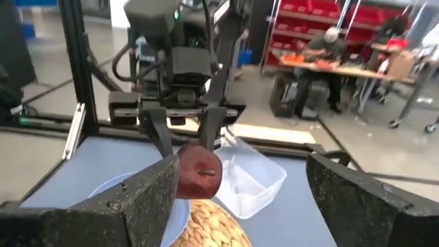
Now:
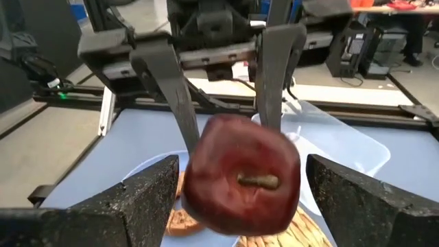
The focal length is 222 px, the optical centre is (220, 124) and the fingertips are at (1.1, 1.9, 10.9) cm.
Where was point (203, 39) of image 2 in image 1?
[177, 104]
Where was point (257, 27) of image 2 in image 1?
[205, 103]
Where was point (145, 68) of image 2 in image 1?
[147, 116]
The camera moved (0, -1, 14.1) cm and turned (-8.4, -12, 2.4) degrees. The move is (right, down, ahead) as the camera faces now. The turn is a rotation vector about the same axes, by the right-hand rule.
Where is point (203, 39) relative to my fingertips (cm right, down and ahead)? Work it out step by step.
Match in image 1: (177, 104)
Lens distortion: small
Without the rotation = (177, 104) rotated by (8.4, 12, -2.4) degrees = (222, 72)
Shift in y = 72 - 39 = 33 px
Pixels from centre = 72 - 124 = -52 px
Depth = (focal length × move down - pixels from centre × move ahead) / shift = (222 × (-1) - (-52) × 14.1) / 33 = (-222 - (-733.2)) / 33 = 511.2 / 33 = 15.5 cm
Right of the camera = (x - centre x) × depth / focal length = (203 - 220) × 15.5 / 222 = -1.2 cm
Down from the camera = (y - centre y) × depth / focal length = (39 - 124) × 15.5 / 222 = -5.9 cm
Offset = (right, down, depth) - fingertips = (-1.2, -5.9, 15.5) - (1.1, 1.9, 10.9) = (-2.3, -7.8, 4.6) cm
Between the fingers? no
